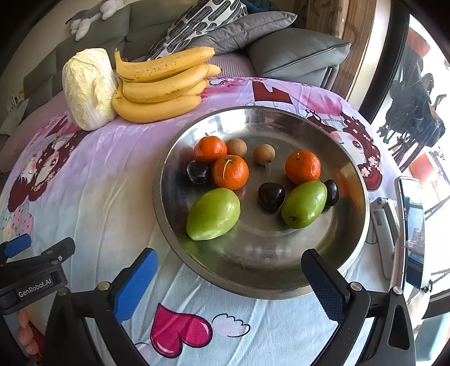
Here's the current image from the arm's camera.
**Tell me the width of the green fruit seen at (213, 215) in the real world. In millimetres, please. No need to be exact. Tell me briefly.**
Approximately 54 millimeters.

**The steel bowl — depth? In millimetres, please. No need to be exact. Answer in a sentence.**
It's about 151 millimeters away.

